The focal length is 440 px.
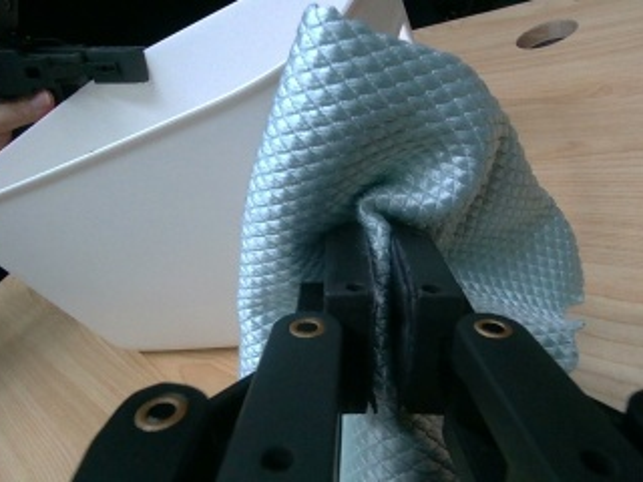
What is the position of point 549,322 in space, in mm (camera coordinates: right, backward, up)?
(65, -122, -23)

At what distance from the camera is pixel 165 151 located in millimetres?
165

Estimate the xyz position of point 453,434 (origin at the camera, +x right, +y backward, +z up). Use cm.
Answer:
(2.2, -7.3, -3.3)

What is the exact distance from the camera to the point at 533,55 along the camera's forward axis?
0.363 meters

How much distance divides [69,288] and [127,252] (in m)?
0.069

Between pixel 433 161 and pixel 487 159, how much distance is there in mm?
12

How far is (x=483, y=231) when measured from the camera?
0.114m

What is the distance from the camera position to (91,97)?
0.340 metres

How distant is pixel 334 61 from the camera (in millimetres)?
83

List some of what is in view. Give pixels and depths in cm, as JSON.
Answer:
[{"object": "cloth", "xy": [408, 151], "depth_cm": 9.4}]

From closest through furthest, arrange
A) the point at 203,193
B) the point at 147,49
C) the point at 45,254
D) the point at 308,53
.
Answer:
the point at 308,53
the point at 203,193
the point at 45,254
the point at 147,49

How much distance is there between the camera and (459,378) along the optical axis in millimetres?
71

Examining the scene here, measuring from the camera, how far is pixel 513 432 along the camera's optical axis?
0.172ft

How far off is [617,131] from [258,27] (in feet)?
0.797

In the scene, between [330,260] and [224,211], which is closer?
[330,260]

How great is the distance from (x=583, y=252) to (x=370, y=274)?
0.173 metres

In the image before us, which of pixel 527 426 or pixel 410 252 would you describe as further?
pixel 410 252

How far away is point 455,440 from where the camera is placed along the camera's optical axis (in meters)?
0.072
